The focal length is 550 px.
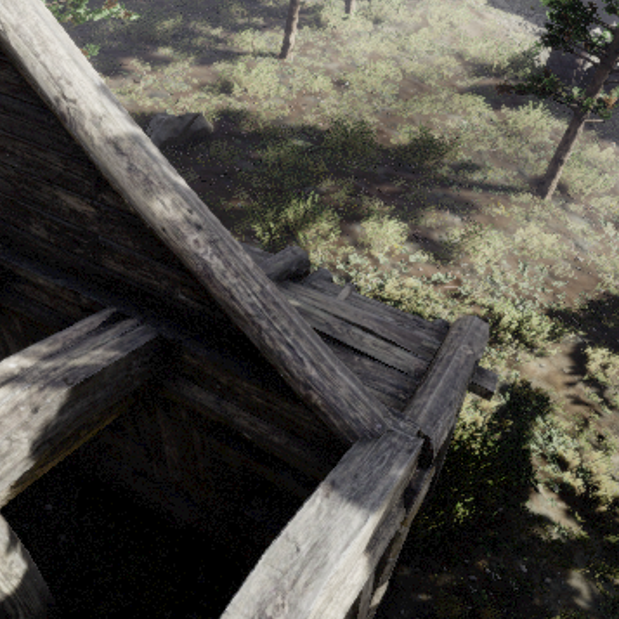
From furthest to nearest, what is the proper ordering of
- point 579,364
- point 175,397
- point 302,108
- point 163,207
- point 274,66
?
point 274,66 > point 302,108 > point 579,364 > point 175,397 > point 163,207

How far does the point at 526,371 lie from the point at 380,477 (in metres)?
7.94

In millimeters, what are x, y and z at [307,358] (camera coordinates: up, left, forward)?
(-367, 27, 4052)

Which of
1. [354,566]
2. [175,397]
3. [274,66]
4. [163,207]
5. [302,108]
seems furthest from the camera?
[274,66]

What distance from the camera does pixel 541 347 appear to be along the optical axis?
1123cm

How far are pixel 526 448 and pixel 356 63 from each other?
14.9 meters

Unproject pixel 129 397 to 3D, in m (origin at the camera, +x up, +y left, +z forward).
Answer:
(-0.79, 1.60, 4.72)

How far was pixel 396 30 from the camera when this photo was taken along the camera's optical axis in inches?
932

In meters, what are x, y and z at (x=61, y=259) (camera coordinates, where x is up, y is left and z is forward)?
(0.46, 2.34, 5.08)

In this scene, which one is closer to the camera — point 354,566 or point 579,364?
point 354,566

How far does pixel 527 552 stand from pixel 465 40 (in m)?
21.4

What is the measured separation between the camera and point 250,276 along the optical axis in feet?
13.6

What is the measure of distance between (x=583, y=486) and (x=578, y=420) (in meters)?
1.44

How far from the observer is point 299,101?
1836 centimetres

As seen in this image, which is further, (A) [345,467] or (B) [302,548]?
(A) [345,467]

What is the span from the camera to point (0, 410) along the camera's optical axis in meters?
3.58

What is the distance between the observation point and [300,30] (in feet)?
75.3

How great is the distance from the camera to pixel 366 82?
65.0 ft

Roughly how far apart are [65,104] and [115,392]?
86.7 inches

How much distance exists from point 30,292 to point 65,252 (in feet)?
2.36

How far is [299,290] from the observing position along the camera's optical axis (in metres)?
6.11

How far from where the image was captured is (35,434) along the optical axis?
3666 mm

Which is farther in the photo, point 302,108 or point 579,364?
point 302,108
